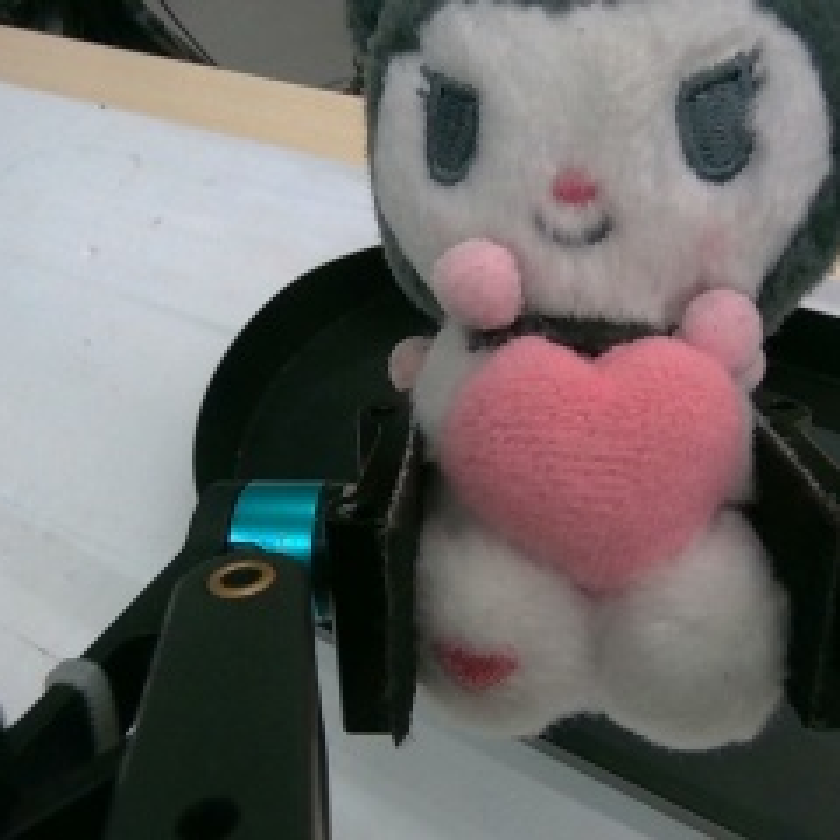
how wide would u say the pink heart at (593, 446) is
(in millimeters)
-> 28 mm
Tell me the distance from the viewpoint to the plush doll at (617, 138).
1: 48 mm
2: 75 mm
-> 2
